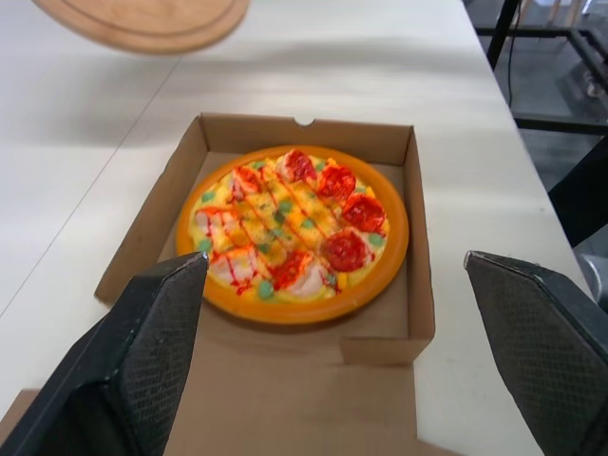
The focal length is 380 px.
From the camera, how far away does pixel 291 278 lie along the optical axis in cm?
24.5

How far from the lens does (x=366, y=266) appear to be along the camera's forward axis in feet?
0.819

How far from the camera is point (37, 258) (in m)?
0.278

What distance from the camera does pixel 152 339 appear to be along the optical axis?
0.065 m

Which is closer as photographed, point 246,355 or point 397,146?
point 246,355

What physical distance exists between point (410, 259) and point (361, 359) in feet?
0.258

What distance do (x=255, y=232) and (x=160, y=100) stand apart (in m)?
0.241

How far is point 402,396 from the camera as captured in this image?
0.210 meters

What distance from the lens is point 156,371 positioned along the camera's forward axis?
6.6 cm

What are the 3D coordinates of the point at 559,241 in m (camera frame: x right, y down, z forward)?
(0.194, 0.010, 0.284)

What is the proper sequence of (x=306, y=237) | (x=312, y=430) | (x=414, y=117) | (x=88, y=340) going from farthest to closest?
1. (x=414, y=117)
2. (x=306, y=237)
3. (x=312, y=430)
4. (x=88, y=340)

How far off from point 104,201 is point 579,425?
33.5 cm

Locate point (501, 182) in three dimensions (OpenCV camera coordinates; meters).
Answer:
(0.171, -0.040, 0.326)

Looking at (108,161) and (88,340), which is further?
(108,161)

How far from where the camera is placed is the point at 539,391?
0.071 metres

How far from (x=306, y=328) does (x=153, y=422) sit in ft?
0.583

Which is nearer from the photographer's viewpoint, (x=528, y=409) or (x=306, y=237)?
(x=528, y=409)

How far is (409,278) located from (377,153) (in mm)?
128

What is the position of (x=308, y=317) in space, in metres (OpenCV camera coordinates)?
(0.002, 0.054, 0.228)

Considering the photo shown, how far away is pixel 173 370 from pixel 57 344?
0.213 meters

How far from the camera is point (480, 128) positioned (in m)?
0.376

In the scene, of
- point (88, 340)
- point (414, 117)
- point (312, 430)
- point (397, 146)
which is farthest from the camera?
point (414, 117)

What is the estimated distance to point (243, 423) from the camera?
0.661ft
